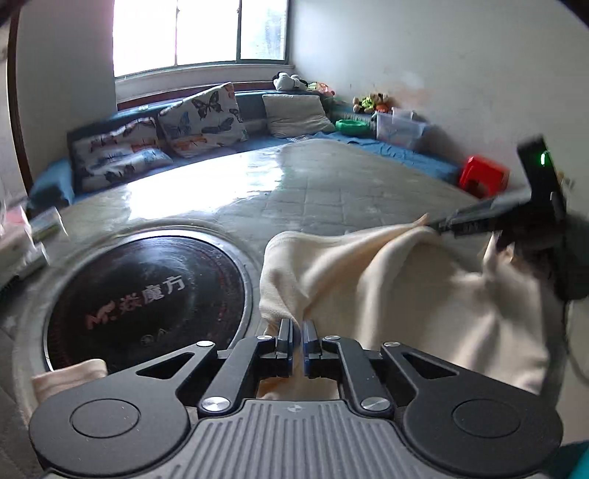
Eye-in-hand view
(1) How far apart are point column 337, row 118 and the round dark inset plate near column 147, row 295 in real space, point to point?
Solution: 2500 millimeters
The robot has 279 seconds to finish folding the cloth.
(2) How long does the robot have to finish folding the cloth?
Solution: 279 seconds
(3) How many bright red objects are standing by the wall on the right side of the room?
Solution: One
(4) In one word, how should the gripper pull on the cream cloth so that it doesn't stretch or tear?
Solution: Gently
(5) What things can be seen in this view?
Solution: A cream cloth on a grey table with a round black disc, black gripper parts, a blue sofa with cushions, a window, a red object and some toys.
